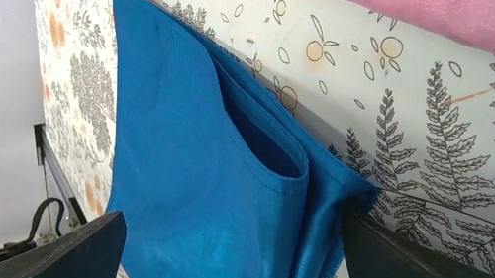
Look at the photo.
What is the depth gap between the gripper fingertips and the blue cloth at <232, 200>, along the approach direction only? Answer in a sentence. Ignoring sideways offset, the blue cloth at <232, 200> is ahead of the fingertips along the approach axis by 42 millimeters.
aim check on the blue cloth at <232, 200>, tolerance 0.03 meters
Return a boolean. false
